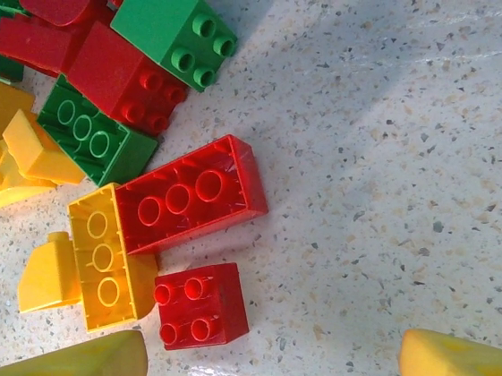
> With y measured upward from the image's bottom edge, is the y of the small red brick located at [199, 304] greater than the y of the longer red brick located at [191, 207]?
no
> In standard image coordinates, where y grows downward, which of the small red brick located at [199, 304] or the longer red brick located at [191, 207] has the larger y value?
the small red brick
